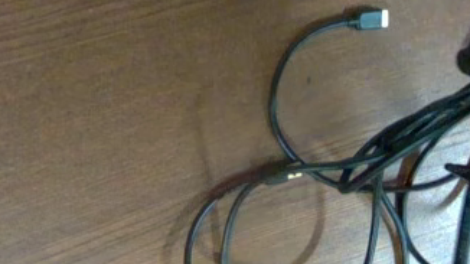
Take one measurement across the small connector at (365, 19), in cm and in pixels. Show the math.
Actual size ~ 3.0 cm
Opposite edges: (351, 19), (388, 19)
Apparent size = 388 - 351 = 37 px
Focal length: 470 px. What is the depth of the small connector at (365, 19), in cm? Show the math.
Depth = focal length * actual size / apparent size = 470 * 3.0 / 37 = 38.1 cm
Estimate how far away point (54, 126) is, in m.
0.35
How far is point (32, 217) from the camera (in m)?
0.36
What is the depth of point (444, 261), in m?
0.41
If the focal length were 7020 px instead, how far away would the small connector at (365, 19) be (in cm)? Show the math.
Depth = focal length * actual size / apparent size = 7020 * 3.0 / 37 = 569.2 cm
